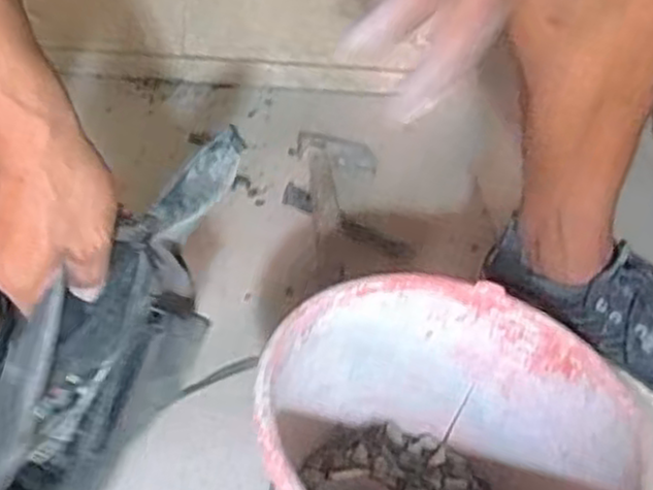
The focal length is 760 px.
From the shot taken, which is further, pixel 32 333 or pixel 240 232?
pixel 240 232

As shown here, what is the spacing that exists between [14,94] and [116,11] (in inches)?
32.09

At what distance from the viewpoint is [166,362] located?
0.512 m

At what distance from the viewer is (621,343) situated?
700mm

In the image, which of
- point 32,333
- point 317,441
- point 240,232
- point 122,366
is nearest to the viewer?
point 32,333

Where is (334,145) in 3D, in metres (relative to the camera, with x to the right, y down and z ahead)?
(0.009, -0.144, 1.111)

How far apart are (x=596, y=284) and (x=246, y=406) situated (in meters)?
0.359

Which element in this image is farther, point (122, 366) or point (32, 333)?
point (122, 366)

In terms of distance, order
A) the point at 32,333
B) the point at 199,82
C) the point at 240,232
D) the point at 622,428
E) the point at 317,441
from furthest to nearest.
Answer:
the point at 199,82
the point at 240,232
the point at 317,441
the point at 622,428
the point at 32,333

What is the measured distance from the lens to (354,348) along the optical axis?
2.237ft

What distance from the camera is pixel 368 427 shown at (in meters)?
0.746

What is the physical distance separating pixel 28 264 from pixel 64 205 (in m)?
0.040

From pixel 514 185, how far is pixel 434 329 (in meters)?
0.448

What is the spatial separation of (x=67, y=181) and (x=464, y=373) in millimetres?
439

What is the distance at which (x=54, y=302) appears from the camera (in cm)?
42.2

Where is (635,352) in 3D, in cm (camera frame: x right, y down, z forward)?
(27.0, 9.4, 70.1)

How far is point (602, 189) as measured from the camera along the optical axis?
66.4cm

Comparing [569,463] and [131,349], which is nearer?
[131,349]

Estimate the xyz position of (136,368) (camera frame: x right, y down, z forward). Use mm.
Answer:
(-126, 82, 496)

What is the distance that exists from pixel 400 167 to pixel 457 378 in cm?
49.7

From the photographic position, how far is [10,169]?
38.4cm

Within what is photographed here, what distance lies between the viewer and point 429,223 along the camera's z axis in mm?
1084

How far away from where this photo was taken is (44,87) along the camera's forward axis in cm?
37.7
